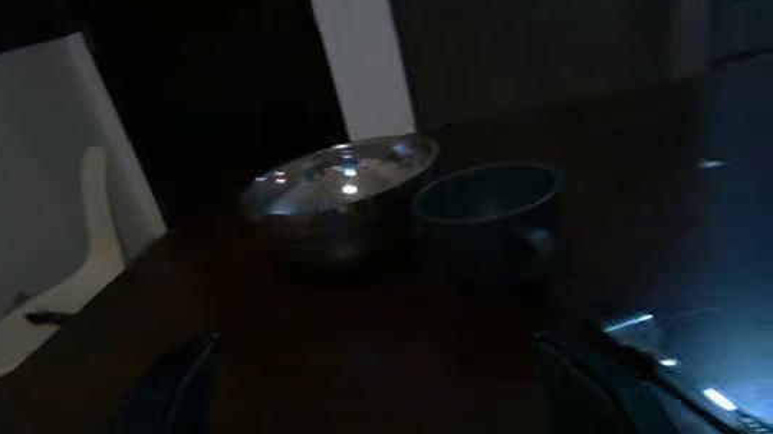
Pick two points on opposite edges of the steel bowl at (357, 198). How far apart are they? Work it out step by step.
Actual span ≈ 12.7 cm
Opposite edges: (260, 231), (422, 177)
Span in the image = √((422 - 260)² + (231 - 177)²) = 171 px
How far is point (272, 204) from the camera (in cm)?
49.8
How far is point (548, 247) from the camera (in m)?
0.33
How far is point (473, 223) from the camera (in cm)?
32.6
